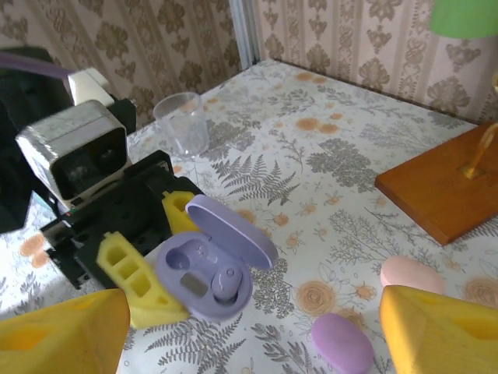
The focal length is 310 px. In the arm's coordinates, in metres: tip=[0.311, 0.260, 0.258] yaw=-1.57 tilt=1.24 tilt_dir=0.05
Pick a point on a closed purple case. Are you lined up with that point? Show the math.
Closed purple case: pixel (342, 341)
Where the gripper would land, going straight down: below the image
Gap right in the image ~ 0.049 m
Gap up in the image ~ 0.057 m
Image right, in the arm's axes = (cos(yaw), sin(yaw)) = (cos(-1.57), sin(-1.57)) = (0.001, -1.000)
Image up, in the arm's axes = (-sin(yaw), cos(yaw)) = (1.000, 0.001)
Move = gap right * image right + gap up * image up = 0.049 * (0.001, -1.000) + 0.057 * (1.000, 0.001) = (0.057, -0.049) m
Goal = tip + move = (0.311, 0.260) + (0.057, -0.049) = (0.368, 0.211) m
Distance to move = sqrt(0.057**2 + (-0.049)**2) = 0.075 m
Lined up (within 0.02 m)? 0.075 >= 0.02, so no
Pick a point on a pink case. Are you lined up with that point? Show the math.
Pink case: pixel (411, 274)
Where the gripper would land, going straight down: below the image
Gap right in the image ~ 0.132 m
Gap up in the image ~ 0.115 m
Image right, in the arm's axes = (cos(yaw), sin(yaw)) = (cos(-1.57), sin(-1.57)) = (0.001, -1.000)
Image up, in the arm's axes = (-sin(yaw), cos(yaw)) = (1.000, 0.001)
Move = gap right * image right + gap up * image up = 0.132 * (0.001, -1.000) + 0.115 * (1.000, 0.001) = (0.115, -0.132) m
Goal = tip + move = (0.311, 0.260) + (0.115, -0.132) = (0.426, 0.128) m
Distance to move = sqrt(0.115**2 + (-0.132)**2) = 0.175 m
Lined up (within 0.02 m)? 0.175 >= 0.02, so no
